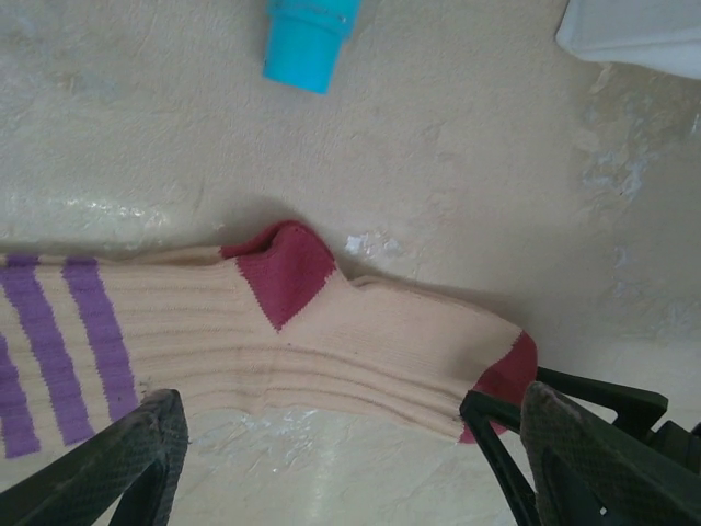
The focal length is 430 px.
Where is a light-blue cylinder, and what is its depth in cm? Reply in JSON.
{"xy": [312, 38], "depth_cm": 14.3}
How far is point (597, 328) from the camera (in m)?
0.266
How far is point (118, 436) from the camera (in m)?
0.071
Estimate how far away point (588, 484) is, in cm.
6.9
